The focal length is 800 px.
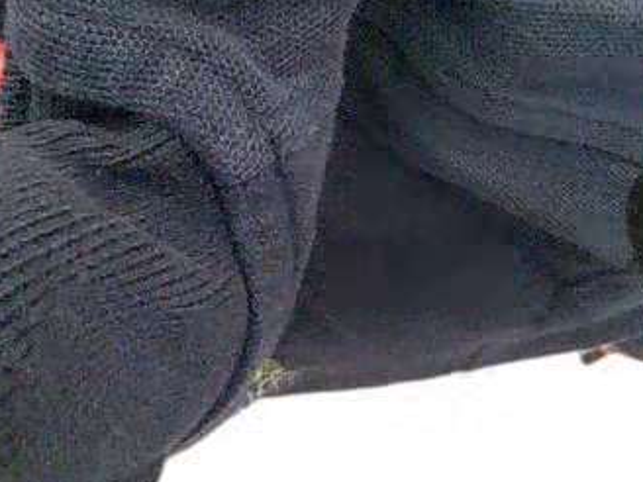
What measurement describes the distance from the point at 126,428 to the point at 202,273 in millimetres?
18

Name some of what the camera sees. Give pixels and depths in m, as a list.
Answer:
- ribbed cuff (57, 312): 0.061 m

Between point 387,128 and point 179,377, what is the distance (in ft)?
0.202

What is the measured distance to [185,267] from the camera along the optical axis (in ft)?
0.263

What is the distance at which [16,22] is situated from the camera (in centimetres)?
7.9

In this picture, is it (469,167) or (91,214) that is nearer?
(91,214)

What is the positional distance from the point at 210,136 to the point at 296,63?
0.050ft

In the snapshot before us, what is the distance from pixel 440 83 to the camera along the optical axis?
0.121m

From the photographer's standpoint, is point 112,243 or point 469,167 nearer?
point 112,243

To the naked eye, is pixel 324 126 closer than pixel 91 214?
No

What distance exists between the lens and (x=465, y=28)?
113mm

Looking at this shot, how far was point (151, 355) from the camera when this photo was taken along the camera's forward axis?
0.078m

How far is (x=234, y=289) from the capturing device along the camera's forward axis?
90 millimetres

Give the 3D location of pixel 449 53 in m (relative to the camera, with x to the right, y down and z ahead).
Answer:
(0.019, -0.028, 0.117)

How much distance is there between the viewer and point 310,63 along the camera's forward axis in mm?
87

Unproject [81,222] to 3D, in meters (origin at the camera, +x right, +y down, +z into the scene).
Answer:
(-0.020, -0.002, 0.066)

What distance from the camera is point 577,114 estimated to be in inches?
4.82

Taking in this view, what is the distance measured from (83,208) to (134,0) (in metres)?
0.022
